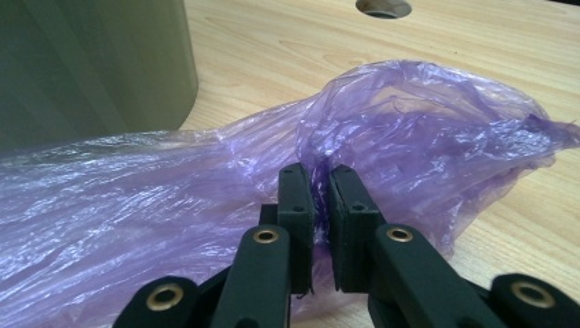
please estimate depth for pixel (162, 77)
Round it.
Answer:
Around 0.15 metres
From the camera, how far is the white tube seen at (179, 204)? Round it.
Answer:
This image doesn't seem to have a white tube in it.
